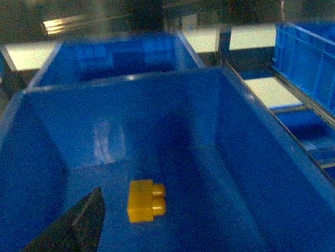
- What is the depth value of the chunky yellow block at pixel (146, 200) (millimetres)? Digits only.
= 466
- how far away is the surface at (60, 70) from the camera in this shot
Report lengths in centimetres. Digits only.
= 73.7
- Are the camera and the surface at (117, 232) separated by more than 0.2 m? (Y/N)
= Y
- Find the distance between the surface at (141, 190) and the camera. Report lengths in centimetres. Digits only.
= 48.8
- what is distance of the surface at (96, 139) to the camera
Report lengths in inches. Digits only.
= 21.7
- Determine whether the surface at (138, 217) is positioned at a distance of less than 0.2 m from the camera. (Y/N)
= N
